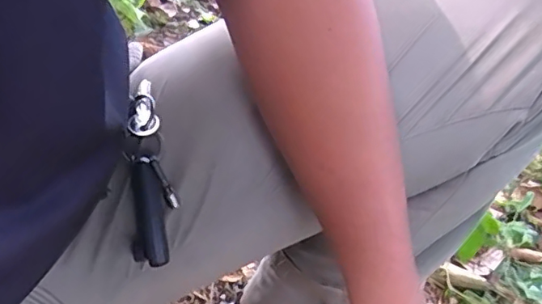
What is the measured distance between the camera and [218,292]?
68.2 cm

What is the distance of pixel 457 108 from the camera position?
335 millimetres

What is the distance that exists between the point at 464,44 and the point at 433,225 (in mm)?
142

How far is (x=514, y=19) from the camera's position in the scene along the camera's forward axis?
31.9 centimetres

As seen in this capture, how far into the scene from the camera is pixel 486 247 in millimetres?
826

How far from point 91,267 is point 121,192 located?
54 millimetres

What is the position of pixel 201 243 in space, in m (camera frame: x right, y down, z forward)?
(-0.048, 0.064, 0.373)

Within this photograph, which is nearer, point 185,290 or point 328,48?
point 328,48

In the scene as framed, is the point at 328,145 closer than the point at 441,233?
Yes

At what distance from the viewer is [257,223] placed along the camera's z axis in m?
0.373

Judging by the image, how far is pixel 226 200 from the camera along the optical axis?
0.367 meters

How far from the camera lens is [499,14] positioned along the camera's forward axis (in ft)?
1.059

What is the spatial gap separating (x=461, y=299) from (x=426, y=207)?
1.449ft

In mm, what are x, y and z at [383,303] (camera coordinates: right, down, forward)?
(63, 85, 300)

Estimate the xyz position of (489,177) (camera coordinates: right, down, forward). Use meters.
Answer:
(0.156, 0.018, 0.382)

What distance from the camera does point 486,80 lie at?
0.327 meters

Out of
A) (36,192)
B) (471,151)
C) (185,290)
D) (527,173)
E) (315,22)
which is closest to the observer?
(36,192)

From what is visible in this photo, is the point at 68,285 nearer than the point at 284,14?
No

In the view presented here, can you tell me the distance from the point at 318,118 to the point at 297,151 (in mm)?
27

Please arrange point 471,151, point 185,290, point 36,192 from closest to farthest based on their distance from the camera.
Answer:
point 36,192 < point 471,151 < point 185,290

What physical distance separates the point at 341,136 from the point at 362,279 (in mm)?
83

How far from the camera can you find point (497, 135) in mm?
344

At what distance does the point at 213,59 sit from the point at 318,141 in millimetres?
113
